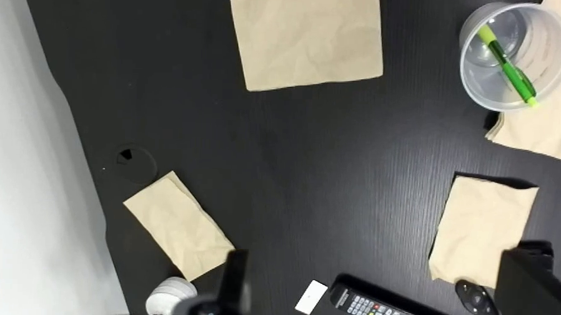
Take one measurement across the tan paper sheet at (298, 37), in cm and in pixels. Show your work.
Real size ≈ 16.4 cm
Edges: (238, 44), (380, 28)
Apparent size = √((380 − 238)² + (44 − 28)²) = 143 px
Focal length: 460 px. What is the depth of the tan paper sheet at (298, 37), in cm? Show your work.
Distance = focal length × real size / apparent size = 460 × 16.4 / 143 = 52.8 cm
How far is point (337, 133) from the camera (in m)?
0.580
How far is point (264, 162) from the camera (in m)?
0.621
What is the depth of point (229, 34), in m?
0.540
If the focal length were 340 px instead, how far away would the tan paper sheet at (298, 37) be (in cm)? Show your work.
Distance = focal length × real size / apparent size = 340 × 16.4 / 143 = 39.0 cm
